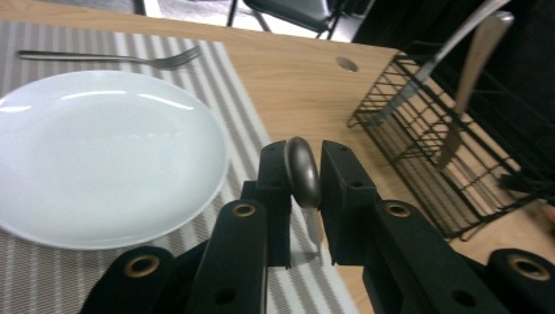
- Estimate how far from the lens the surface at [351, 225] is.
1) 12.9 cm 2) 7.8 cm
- 2
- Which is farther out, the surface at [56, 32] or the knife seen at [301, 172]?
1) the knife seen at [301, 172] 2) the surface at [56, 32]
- 2
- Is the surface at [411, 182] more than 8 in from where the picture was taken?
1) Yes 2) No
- 1
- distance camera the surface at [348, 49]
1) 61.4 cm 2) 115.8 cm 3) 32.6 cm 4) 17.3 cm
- 1
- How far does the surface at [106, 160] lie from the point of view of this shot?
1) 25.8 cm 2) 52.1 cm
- 1
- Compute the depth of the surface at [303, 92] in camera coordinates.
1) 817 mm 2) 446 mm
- 2
